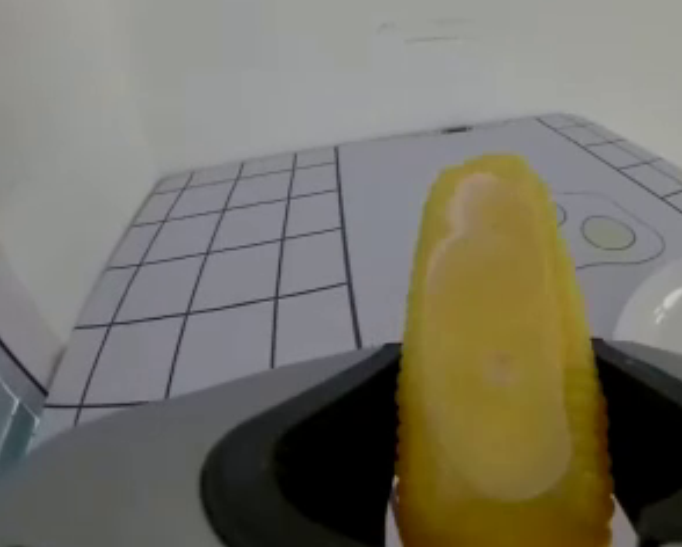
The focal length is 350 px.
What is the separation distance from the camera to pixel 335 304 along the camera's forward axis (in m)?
0.241

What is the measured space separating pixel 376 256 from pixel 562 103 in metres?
0.405

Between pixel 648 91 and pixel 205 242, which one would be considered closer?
pixel 205 242

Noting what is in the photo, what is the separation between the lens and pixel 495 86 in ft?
1.293

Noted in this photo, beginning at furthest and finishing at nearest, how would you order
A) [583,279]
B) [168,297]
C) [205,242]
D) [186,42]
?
[186,42]
[205,242]
[168,297]
[583,279]

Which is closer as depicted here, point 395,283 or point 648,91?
point 395,283

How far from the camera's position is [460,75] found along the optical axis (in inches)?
15.18

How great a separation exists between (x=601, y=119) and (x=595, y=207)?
1.085ft

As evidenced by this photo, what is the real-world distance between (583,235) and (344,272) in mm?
187

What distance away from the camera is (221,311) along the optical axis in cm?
25.7

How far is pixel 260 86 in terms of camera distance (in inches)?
15.48

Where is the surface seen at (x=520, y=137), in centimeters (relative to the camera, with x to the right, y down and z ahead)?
(21.7, -16.6, 37.2)

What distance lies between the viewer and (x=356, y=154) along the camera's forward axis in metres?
0.409

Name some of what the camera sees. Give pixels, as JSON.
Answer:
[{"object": "corn cob", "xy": [495, 378]}]

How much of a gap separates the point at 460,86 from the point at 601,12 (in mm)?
262

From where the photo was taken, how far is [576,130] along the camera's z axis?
36.2 cm

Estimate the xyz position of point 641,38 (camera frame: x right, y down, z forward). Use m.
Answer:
(0.459, -0.371, 0.329)

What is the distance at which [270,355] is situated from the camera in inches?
8.73
